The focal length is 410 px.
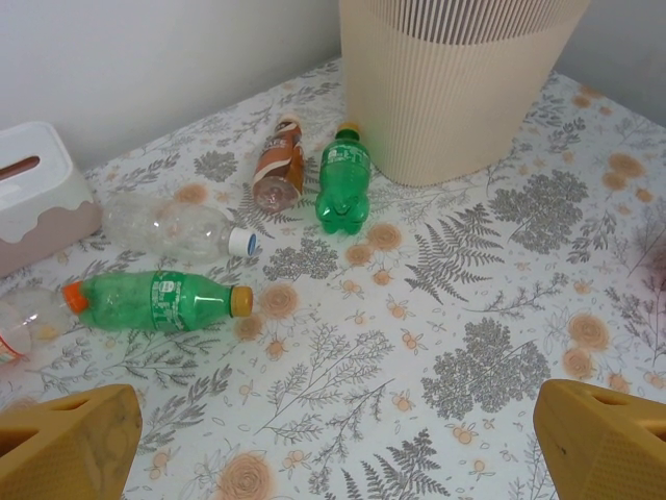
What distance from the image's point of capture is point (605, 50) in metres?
0.738

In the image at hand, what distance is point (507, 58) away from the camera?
383 mm

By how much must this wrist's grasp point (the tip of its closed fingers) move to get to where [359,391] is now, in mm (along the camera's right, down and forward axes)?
(27, 99, 295)

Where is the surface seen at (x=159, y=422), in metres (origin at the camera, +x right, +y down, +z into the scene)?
(-0.154, 0.157, 0.371)

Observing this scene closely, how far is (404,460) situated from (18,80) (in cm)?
59.0

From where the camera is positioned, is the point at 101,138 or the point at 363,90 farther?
the point at 101,138

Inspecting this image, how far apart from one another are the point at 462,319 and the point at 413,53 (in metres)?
0.267

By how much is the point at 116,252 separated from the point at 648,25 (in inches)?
34.81

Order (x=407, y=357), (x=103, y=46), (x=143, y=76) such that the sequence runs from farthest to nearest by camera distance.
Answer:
(x=143, y=76) > (x=103, y=46) > (x=407, y=357)

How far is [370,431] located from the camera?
36.8cm

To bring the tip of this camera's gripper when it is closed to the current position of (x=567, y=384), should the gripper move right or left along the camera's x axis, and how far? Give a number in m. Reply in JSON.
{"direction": "right", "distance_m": 0.048}

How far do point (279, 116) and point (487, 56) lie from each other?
1.081ft

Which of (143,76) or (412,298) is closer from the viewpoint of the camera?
(412,298)

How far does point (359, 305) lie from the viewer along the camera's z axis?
0.439 m

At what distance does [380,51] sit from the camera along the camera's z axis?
40.4 centimetres

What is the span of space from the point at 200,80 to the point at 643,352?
666 mm

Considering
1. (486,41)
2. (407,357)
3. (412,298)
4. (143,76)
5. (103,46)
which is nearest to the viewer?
(486,41)

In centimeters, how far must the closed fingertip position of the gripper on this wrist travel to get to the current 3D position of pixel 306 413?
30.7

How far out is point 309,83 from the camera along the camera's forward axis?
66.3 centimetres

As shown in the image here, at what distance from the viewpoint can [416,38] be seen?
0.364 m

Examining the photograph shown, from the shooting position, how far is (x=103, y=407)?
0.266 ft

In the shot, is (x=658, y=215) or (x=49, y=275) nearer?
(x=49, y=275)

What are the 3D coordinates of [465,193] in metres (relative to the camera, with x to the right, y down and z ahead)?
(0.178, -0.074, 0.530)

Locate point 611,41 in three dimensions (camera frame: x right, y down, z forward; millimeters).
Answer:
(504, -372, 723)

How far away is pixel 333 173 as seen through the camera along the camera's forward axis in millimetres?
475

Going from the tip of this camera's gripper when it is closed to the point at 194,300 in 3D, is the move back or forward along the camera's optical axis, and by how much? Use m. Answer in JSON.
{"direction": "forward", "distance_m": 0.289}

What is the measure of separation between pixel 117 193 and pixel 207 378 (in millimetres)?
287
